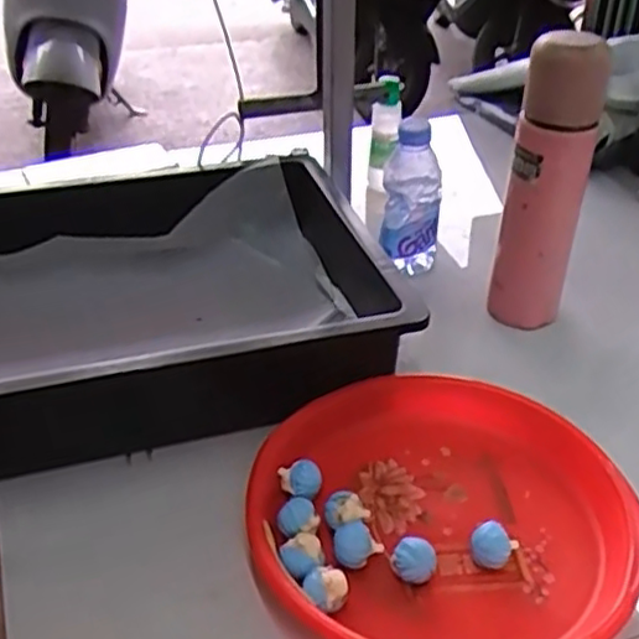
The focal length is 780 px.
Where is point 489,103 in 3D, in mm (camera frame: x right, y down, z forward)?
(250, -316, 1152)

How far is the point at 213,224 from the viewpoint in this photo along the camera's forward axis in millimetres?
805

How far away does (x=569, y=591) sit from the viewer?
0.488 m

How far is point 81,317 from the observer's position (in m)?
0.748

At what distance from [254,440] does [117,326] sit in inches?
9.24

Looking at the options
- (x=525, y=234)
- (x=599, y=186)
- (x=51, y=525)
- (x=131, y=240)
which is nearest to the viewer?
(x=51, y=525)

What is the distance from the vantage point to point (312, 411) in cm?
58.2

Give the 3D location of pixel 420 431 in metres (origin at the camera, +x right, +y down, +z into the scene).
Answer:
(0.077, 0.085, 0.589)

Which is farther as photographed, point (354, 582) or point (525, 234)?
point (525, 234)

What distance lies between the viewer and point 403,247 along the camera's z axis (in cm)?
77.8

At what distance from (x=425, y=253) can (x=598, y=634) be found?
44.1 centimetres

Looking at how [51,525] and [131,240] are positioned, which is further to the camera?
[131,240]

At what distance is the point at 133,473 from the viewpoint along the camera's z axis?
0.576m

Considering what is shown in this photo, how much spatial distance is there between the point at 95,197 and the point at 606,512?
515mm

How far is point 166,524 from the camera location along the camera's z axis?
0.532m

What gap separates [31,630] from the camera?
1.589 ft

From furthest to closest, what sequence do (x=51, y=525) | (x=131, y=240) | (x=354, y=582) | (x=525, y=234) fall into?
1. (x=131, y=240)
2. (x=525, y=234)
3. (x=51, y=525)
4. (x=354, y=582)

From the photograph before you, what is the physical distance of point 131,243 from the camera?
0.761 meters

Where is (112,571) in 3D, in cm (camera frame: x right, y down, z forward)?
(-13.6, 16.5, 51.1)

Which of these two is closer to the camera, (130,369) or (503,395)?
(130,369)

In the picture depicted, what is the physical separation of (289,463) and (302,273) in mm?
245

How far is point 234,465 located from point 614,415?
327 millimetres

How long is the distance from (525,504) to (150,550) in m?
0.260
